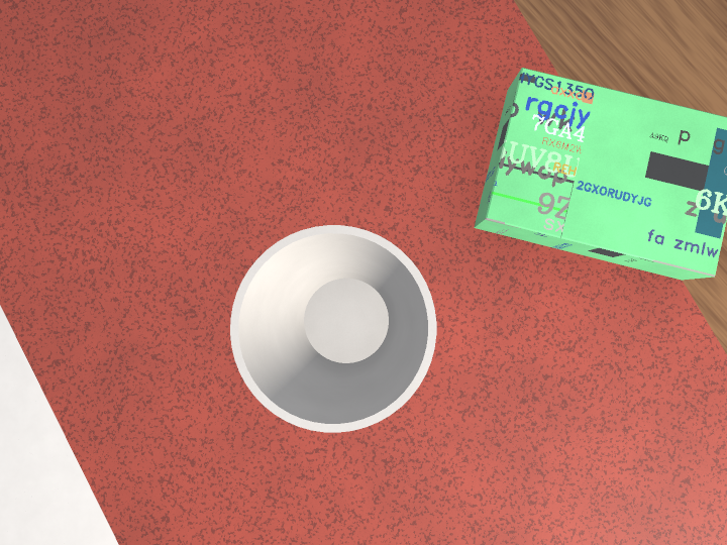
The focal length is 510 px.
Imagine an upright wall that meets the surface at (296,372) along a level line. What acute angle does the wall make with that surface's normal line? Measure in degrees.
85°.
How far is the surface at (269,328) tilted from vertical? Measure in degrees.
5°.
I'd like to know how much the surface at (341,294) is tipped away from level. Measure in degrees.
0°.
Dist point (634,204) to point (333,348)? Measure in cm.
21 cm.
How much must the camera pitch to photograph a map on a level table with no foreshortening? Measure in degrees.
4°.
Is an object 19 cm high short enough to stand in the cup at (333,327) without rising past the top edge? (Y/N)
N.
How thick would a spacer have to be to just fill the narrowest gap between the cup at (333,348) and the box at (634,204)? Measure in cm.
7 cm.
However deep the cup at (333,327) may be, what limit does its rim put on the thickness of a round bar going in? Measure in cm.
8 cm.
